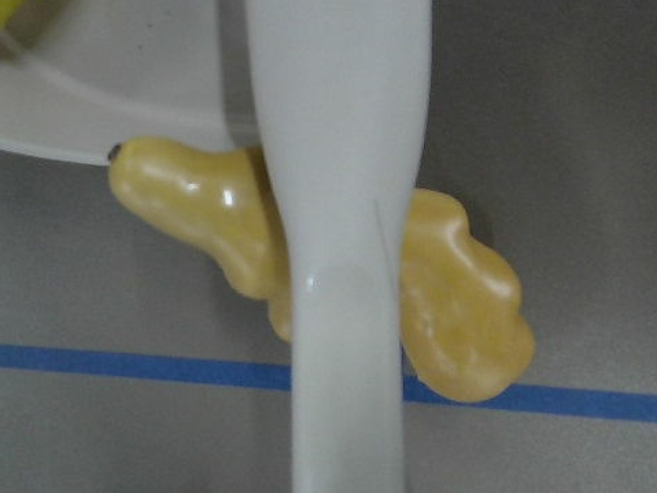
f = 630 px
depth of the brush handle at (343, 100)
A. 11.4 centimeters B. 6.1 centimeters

A. 11.4 centimeters

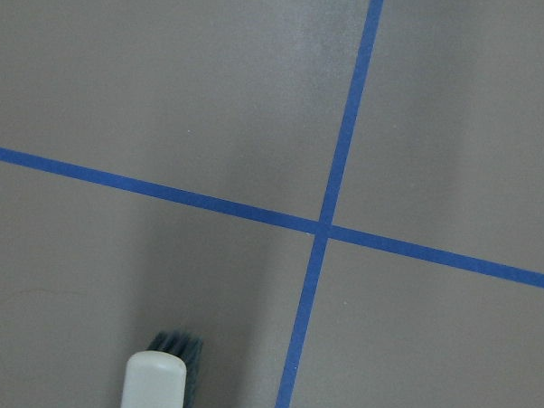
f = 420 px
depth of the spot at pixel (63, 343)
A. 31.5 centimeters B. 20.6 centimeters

A. 31.5 centimeters

